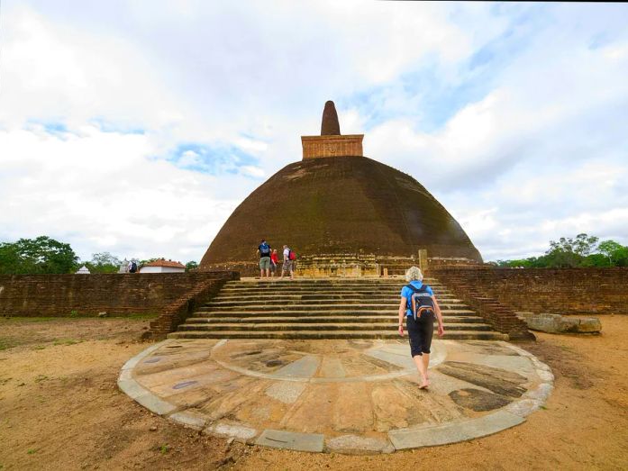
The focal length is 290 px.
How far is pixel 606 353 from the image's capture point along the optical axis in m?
4.96

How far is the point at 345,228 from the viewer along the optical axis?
1793cm

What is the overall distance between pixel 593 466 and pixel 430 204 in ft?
67.8

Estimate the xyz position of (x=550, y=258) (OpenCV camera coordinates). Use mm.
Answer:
(34574, 3414, 42436)

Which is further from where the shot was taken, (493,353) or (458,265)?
(458,265)

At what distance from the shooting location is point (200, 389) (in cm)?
334

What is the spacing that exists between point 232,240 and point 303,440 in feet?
59.9

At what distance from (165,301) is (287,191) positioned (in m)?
12.9

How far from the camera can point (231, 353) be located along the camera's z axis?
4776 mm

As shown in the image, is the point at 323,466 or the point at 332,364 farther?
the point at 332,364

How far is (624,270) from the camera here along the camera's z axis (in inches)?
356

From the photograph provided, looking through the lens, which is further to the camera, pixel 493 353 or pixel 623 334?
pixel 623 334

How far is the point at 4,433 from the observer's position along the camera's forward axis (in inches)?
105

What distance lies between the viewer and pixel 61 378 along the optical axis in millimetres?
4030

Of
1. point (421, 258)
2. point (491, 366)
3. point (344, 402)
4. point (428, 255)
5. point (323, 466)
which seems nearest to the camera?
point (323, 466)

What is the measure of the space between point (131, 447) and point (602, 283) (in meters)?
12.5

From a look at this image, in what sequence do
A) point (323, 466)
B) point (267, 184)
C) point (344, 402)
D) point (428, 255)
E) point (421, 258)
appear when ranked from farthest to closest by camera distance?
point (267, 184) > point (428, 255) > point (421, 258) > point (344, 402) > point (323, 466)

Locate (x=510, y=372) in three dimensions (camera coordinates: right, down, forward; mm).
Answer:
(2529, 1762, 3745)

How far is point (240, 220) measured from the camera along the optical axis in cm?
2088

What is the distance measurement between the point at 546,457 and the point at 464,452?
0.58 metres

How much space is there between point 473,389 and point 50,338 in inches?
344

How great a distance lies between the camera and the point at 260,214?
66.4ft

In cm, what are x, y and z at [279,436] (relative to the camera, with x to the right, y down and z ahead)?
(-28, 166, 241)
